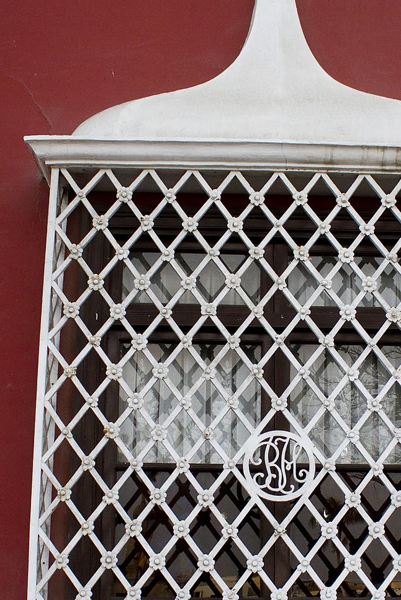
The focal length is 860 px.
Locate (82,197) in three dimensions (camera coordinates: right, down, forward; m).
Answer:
(-0.35, -0.30, 2.70)

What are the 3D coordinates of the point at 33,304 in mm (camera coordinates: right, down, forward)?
(-532, 19, 2811)

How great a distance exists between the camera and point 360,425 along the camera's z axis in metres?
2.47

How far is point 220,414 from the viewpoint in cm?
249

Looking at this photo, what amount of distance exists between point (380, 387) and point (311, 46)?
1187mm

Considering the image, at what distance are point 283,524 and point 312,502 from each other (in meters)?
0.24

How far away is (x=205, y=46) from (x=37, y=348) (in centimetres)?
117

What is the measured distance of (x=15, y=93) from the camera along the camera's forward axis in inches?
119

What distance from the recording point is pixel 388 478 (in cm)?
262

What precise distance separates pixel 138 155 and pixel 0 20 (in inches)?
30.9

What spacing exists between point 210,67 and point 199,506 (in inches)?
58.8

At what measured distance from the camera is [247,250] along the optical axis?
112 inches

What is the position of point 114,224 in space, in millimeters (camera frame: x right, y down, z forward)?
(-281, -241, 2932)

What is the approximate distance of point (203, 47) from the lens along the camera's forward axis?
3.05 m

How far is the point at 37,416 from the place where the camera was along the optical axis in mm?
2501

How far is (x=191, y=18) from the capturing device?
308cm

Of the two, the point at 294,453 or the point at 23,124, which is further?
the point at 23,124

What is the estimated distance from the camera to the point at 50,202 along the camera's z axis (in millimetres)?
2719

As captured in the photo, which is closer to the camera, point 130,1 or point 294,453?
point 294,453

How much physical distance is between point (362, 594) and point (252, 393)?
73 centimetres
